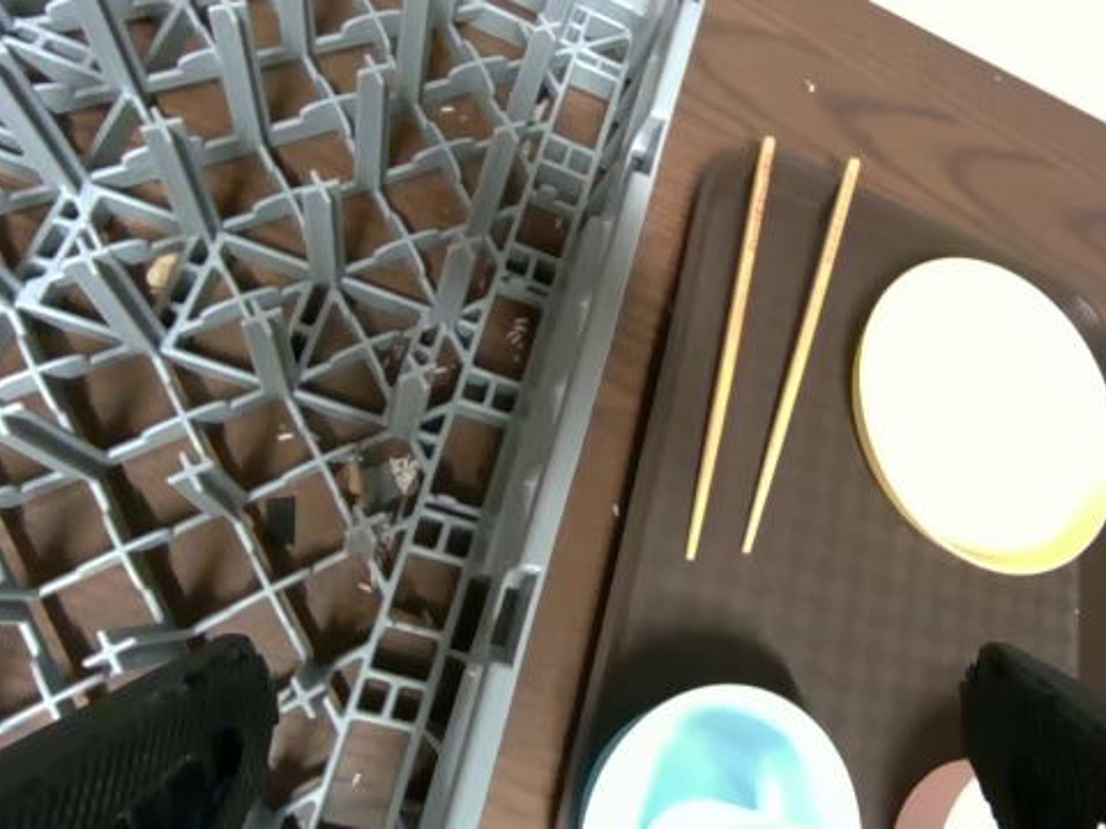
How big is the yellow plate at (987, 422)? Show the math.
Real size ≈ 18.6 cm
Edge pixels: (911, 270), (1058, 565)
Size in the image = √((1058 − 911)² + (565 − 270)²) = 330 px
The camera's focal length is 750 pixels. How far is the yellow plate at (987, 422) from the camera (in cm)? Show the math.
Depth = focal length × real size ÷ size in the image = 750 × 18.6 ÷ 330 = 42.3 cm
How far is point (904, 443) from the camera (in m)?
0.417
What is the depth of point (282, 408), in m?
0.317
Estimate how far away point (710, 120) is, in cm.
44.0
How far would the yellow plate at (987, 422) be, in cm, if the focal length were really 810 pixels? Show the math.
Depth = focal length × real size ÷ size in the image = 810 × 18.6 ÷ 330 = 45.7 cm
